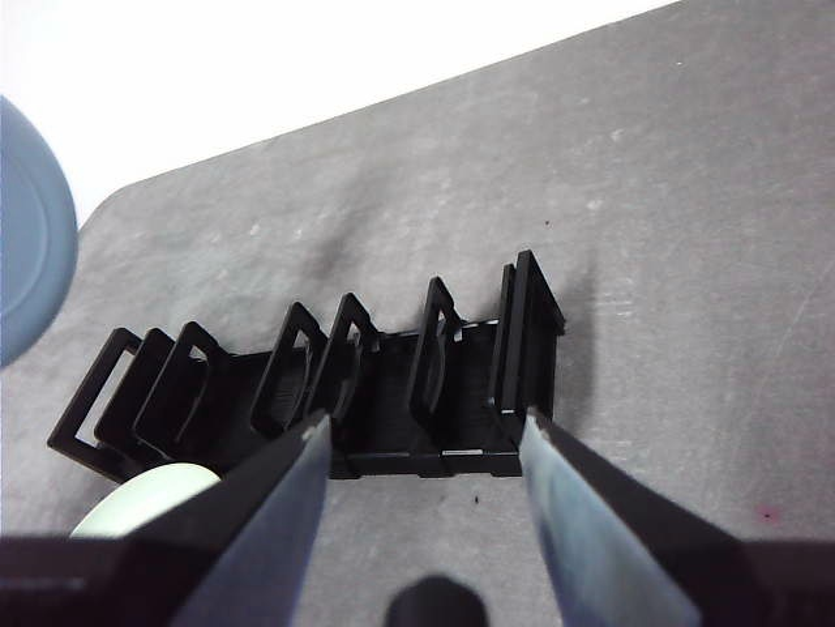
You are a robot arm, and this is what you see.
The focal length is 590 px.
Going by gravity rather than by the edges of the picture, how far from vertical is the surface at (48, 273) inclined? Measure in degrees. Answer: 20
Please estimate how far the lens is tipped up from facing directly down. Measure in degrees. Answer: 47
